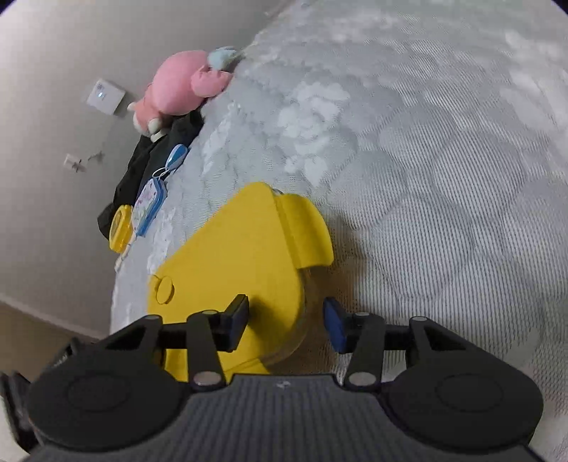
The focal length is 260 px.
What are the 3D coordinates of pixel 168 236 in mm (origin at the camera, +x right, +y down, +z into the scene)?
(-241, -11, 511)

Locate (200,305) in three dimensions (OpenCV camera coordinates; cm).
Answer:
(-6.4, 4.9, 19.1)

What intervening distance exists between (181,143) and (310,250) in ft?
2.114

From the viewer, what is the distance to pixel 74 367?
0.157 feet

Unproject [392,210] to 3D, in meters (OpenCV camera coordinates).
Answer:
(0.083, -0.024, 0.190)

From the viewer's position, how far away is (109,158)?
106.7 cm

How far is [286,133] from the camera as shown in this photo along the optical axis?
0.341 m

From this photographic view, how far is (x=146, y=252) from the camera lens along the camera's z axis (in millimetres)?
600

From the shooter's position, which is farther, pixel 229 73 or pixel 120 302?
pixel 229 73

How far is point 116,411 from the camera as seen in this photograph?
39mm

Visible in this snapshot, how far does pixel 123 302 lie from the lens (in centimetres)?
61.4

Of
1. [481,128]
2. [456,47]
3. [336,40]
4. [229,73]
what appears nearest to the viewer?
[481,128]

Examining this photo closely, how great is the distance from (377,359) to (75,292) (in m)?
2.157

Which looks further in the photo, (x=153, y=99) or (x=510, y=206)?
(x=153, y=99)

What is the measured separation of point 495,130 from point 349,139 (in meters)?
0.146

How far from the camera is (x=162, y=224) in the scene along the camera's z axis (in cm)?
57.2

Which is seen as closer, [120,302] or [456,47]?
[456,47]

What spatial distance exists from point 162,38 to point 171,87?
0.387 metres

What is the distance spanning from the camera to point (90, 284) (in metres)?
1.502

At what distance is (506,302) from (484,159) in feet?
0.338

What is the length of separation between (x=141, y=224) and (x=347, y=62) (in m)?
0.623

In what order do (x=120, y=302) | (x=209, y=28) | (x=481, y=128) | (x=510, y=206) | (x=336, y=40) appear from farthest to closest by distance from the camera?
(x=209, y=28) > (x=120, y=302) > (x=336, y=40) > (x=481, y=128) > (x=510, y=206)

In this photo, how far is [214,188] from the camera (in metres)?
0.435
